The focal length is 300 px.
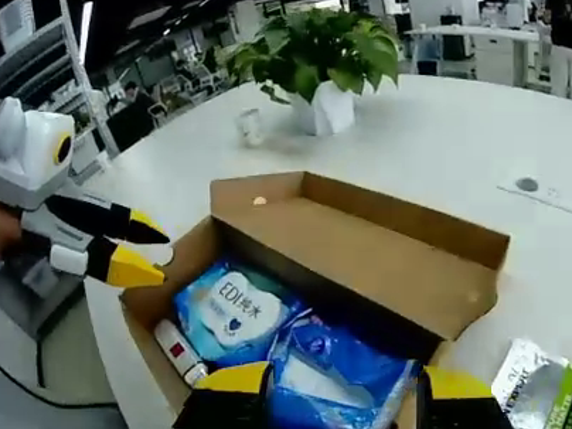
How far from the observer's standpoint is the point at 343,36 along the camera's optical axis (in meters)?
0.510

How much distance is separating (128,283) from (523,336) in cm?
34.5

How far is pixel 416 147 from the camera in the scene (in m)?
0.513

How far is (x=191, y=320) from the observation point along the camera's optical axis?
0.319 meters

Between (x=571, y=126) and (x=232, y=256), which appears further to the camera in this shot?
(x=571, y=126)

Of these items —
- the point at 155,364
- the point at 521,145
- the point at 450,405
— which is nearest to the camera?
the point at 450,405

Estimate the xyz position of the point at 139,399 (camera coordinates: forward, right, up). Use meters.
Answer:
(0.274, -0.185, -0.209)

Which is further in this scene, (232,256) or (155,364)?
(232,256)

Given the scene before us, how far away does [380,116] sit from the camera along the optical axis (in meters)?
0.688

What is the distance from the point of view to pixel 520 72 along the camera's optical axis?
2122 mm

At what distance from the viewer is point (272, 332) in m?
0.257

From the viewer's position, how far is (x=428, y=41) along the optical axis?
127.52 inches

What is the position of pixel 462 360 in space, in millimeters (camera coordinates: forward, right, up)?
(205, 148, -129)

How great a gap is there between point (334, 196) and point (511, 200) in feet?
0.832

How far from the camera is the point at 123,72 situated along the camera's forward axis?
5.099 meters

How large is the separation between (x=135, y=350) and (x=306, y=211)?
0.980 feet

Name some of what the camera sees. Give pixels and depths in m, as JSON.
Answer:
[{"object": "table", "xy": [475, 153], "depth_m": 0.445}]

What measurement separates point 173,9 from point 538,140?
6.760 meters
